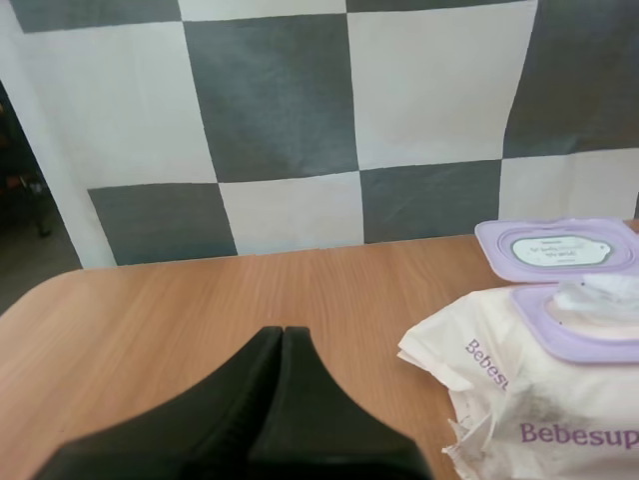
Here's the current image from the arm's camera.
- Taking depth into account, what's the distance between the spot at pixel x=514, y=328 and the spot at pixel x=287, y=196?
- 27.8cm.
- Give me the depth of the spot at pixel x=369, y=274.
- 41.5cm.
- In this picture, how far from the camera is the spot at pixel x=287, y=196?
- 43.4cm.
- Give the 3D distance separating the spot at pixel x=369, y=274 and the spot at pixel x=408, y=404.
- 16.4cm.
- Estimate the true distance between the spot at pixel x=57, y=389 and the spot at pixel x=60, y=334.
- 8.0cm.
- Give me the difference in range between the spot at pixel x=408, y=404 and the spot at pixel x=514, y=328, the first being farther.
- 4.8cm.
